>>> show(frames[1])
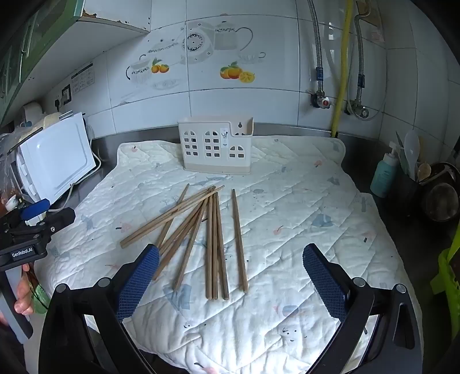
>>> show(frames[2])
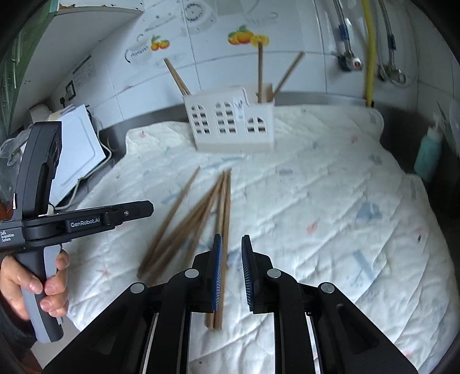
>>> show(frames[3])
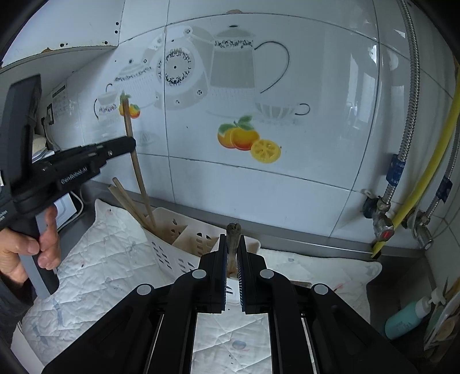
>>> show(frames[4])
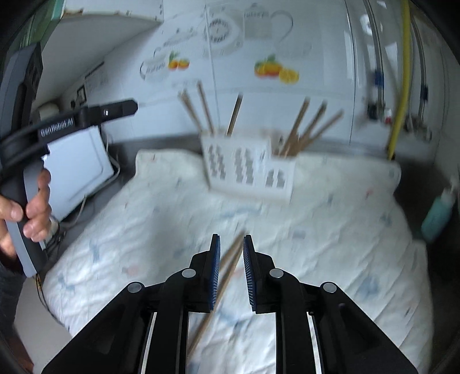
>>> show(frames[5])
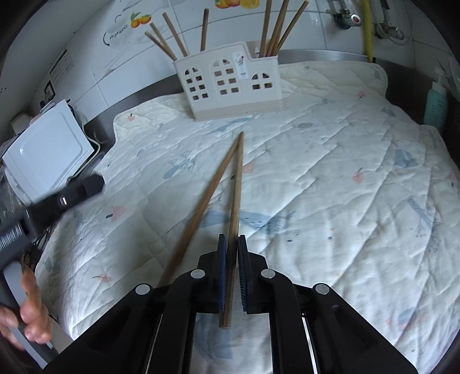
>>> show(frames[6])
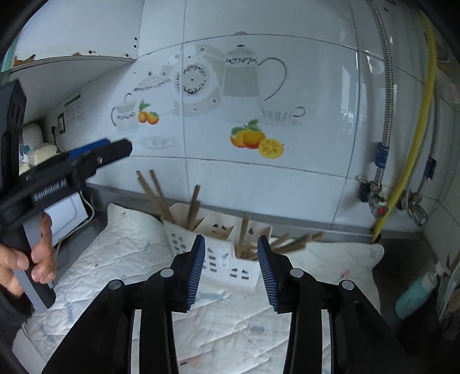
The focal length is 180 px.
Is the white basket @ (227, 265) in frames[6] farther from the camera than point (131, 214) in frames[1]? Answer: no
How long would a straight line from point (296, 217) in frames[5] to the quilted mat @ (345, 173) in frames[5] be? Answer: about 3.1 inches
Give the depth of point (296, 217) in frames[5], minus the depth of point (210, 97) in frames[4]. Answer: -9.9 inches
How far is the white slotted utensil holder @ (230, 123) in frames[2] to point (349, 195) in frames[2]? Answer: about 10.3 inches
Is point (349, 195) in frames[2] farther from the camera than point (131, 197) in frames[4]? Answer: no
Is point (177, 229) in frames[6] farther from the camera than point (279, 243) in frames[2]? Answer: yes
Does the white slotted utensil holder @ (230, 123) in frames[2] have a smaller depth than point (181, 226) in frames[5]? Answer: no
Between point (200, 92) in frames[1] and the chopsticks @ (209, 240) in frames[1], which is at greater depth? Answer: point (200, 92) in frames[1]
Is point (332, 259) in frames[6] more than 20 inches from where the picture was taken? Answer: no
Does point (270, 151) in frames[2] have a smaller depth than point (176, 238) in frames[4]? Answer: no
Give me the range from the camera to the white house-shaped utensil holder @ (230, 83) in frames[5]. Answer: about 10.7 inches
